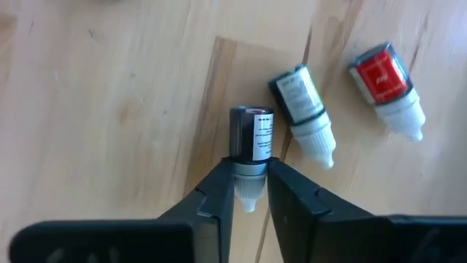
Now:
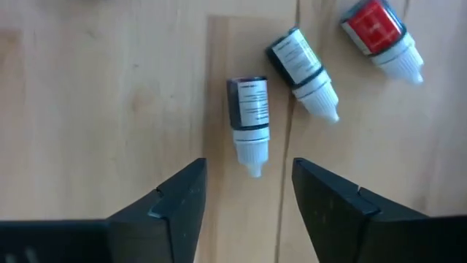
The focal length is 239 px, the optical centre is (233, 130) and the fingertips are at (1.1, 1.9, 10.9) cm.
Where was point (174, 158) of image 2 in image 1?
[154, 183]
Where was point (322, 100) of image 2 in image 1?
[319, 143]
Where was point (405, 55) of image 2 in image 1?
[408, 111]
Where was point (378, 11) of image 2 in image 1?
[387, 63]
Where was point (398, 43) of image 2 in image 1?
[403, 98]
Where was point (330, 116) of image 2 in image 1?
[325, 161]
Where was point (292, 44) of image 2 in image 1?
[297, 82]
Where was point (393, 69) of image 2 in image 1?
[395, 122]
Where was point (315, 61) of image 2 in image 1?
[318, 102]
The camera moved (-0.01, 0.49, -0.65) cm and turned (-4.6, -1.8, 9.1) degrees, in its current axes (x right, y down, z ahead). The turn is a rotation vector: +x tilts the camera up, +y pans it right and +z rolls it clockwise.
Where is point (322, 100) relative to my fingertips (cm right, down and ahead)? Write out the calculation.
In image 1: (319, 143)
Lens distortion: small
Without the rotation = (319, 143) rotated by (4.6, 1.8, -9.1) degrees = (327, 109)
Shift in y = 109 - 100 = 9 px, too small to triangulate
Estimated depth: about 10.8 cm
Right of the camera = (x - centre x) * depth / focal length = (322 - 233) * 10.8 / 239 = 4.0 cm
Down from the camera = (y - centre y) * depth / focal length = (100 - 130) * 10.8 / 239 = -1.4 cm
From the fingertips = (right, down, depth) - fingertips = (4.0, -1.4, 10.8) - (1.1, 1.9, 10.9) = (2.9, -3.3, -0.1) cm
Is that point where the fingertips would close? no
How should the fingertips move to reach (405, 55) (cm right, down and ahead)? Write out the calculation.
In image 1: (408, 111)
Lens distortion: small
Without the rotation = (408, 111) rotated by (4.6, 1.8, -9.1) degrees = (415, 62)
Shift in x = 415 - 405 = 10 px
Pixels from centre = 415 - 233 = 182 px
Depth = (focal length * move right - pixels from centre * move ahead) / shift = (239 * (-0.01) - 182 * (-0.65)) / 10 = (-2.39 - (-118.3)) / 10 = 115.91 / 10 = 11.6 cm
Right of the camera: about 8.5 cm
Down from the camera: about -3.7 cm
From the fingertips = (right, down, depth) - fingertips = (8.5, -3.7, 11.6) - (1.1, 1.9, 10.9) = (7.4, -5.6, 0.7) cm
Is that point where the fingertips would close? no
